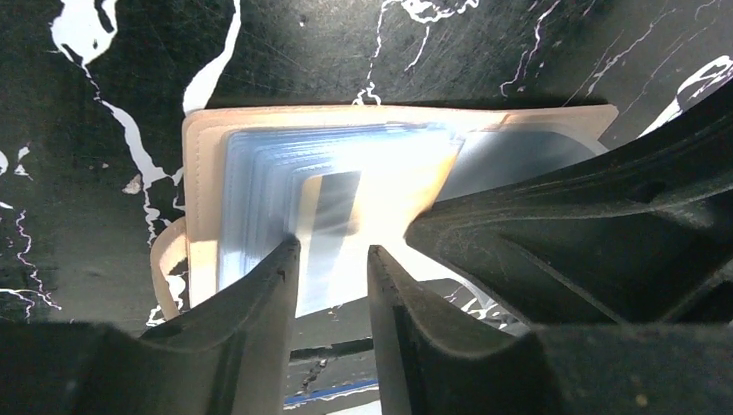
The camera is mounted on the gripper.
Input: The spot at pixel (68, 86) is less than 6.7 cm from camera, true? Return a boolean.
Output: False
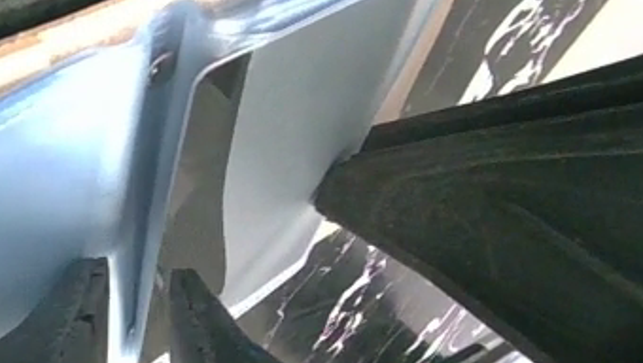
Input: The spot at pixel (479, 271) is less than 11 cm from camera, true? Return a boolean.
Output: False
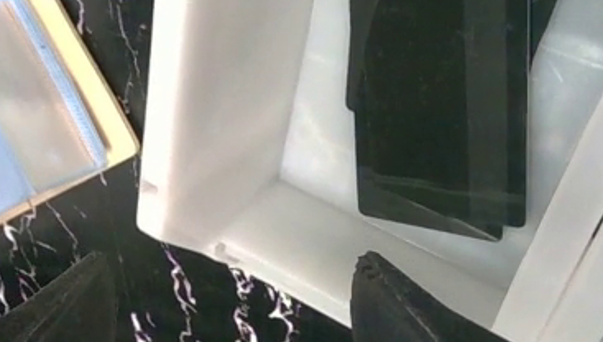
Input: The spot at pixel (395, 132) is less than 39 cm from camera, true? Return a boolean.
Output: True
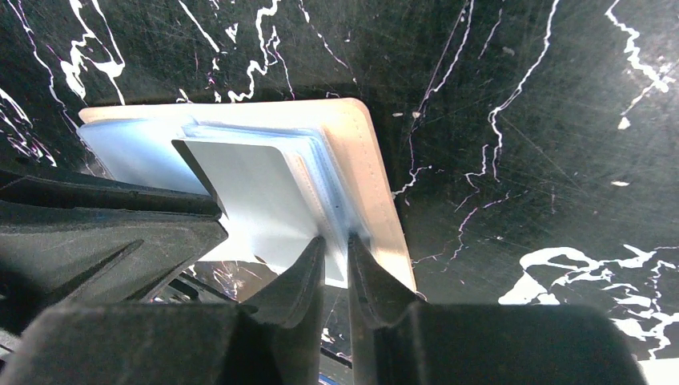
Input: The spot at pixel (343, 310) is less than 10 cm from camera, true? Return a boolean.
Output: False
